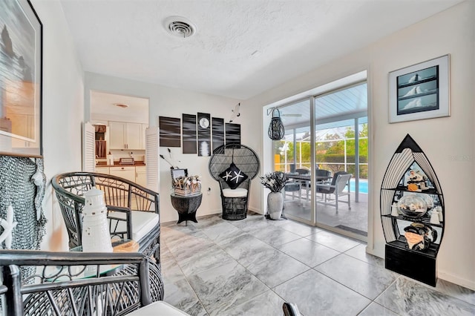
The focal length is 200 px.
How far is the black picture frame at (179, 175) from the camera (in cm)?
357.9
